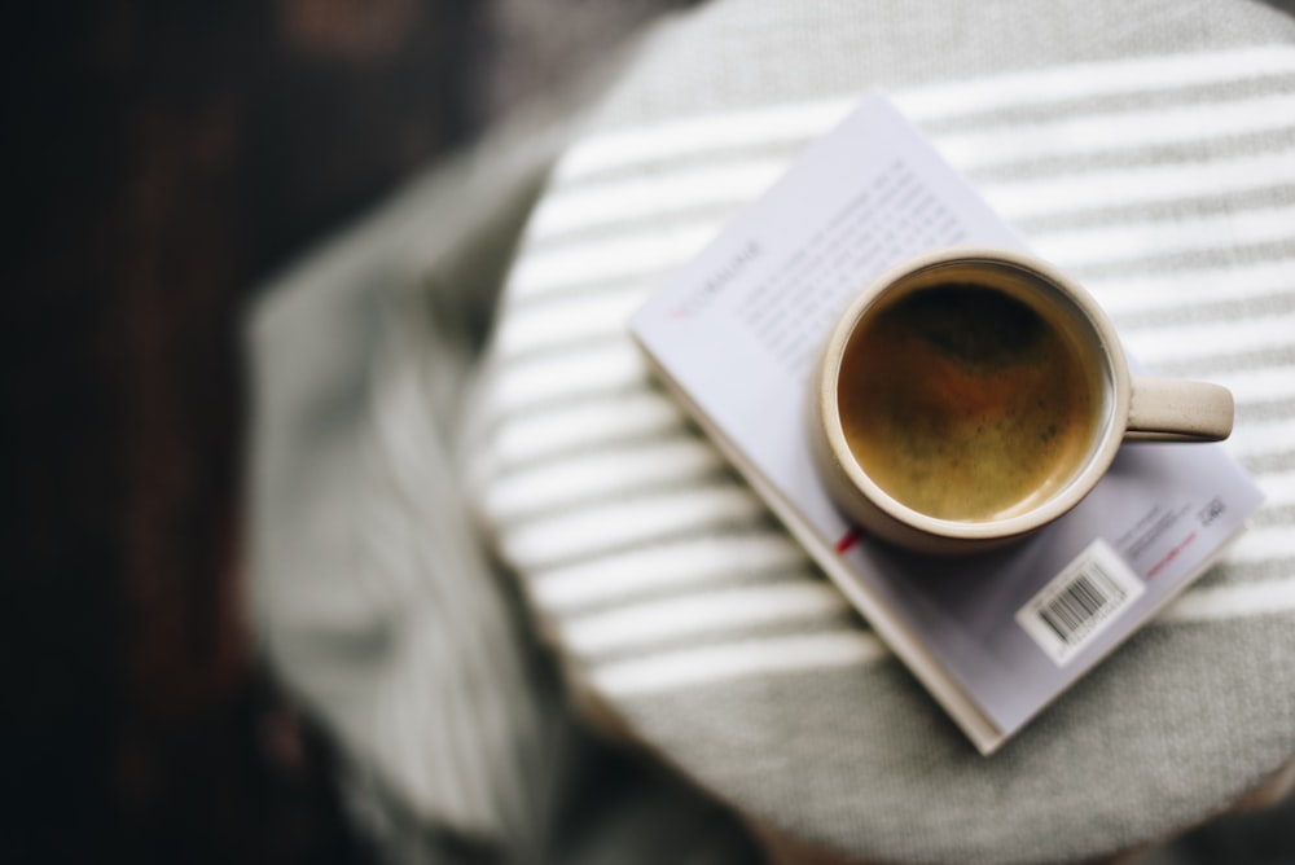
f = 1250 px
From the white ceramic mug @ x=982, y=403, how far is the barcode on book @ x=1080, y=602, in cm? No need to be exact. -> 7 centimeters
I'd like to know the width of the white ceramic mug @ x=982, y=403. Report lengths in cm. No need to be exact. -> 12 centimeters
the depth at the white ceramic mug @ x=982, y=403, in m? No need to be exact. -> 0.38 meters
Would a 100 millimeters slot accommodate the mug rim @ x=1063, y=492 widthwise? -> yes
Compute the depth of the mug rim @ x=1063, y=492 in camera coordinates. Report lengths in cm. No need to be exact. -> 34 centimeters
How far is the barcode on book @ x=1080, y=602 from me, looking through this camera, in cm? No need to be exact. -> 38 centimeters
